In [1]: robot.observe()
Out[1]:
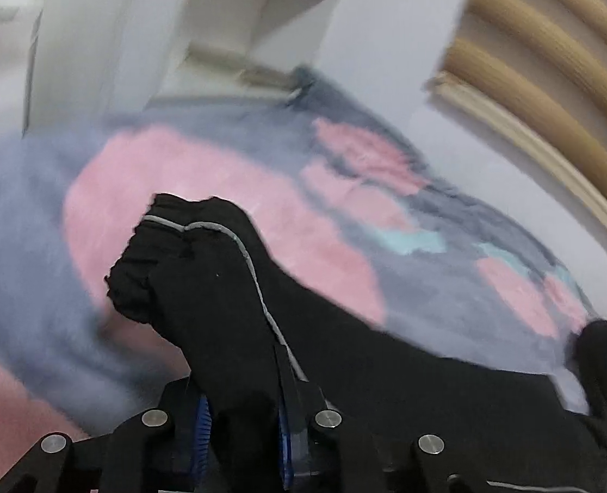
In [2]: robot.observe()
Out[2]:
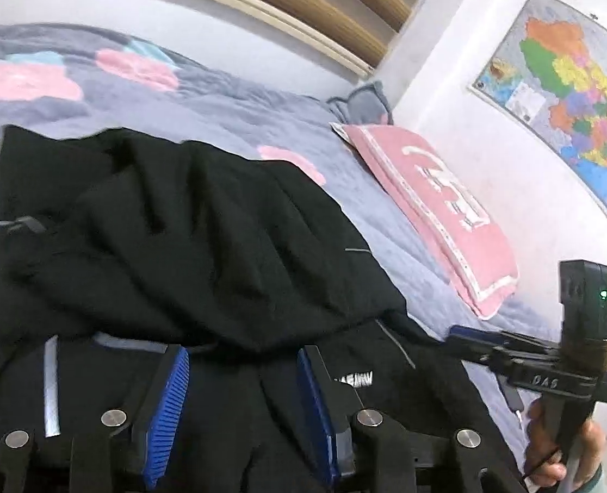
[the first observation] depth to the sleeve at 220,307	11 cm
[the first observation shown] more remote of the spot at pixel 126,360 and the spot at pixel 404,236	the spot at pixel 404,236
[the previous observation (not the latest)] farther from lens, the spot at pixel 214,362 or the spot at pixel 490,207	the spot at pixel 490,207
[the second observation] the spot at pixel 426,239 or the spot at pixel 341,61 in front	the spot at pixel 426,239
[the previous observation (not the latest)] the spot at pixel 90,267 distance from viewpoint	17 cm
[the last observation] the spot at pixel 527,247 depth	91 cm
